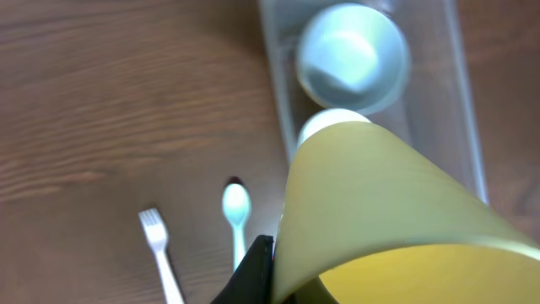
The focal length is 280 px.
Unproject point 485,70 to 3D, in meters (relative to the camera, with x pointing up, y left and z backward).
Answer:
(0.112, -0.293, -0.372)

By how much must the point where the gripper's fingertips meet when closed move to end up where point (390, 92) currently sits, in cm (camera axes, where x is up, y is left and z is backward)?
(10.2, -13.5, -21.6)

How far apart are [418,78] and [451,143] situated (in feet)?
0.331

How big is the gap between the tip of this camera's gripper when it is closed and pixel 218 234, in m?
0.287

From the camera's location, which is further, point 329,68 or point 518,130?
point 518,130

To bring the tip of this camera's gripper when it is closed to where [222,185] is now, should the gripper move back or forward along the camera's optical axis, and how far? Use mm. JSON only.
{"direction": "forward", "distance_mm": 267}

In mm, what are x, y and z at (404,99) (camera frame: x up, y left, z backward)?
(72, -179, -368)

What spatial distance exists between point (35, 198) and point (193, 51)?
0.927 feet

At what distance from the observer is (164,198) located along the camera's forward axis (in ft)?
1.181

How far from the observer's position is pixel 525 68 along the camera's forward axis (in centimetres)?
37.4

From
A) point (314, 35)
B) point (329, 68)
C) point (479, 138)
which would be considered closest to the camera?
point (314, 35)

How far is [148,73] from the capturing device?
35.5 centimetres

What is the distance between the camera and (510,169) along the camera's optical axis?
37.6 cm

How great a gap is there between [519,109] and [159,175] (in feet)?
1.632

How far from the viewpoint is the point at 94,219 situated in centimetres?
35.7

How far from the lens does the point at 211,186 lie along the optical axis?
0.362 metres

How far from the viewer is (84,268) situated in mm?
358

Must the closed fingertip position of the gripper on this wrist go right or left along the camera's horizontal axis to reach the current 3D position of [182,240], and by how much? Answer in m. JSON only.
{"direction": "left", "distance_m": 0.118}

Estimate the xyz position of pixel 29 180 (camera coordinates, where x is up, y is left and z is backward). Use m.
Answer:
(-0.036, 0.316, -0.353)

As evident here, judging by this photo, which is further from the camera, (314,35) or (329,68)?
(329,68)

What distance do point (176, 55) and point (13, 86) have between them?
21.3 cm

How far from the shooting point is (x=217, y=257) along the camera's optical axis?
1.195ft

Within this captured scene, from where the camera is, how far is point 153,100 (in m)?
0.356

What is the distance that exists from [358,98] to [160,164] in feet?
0.877

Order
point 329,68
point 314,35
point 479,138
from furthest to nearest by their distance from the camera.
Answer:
1. point 479,138
2. point 329,68
3. point 314,35

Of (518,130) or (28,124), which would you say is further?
(518,130)

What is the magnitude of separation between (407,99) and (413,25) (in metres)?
0.100
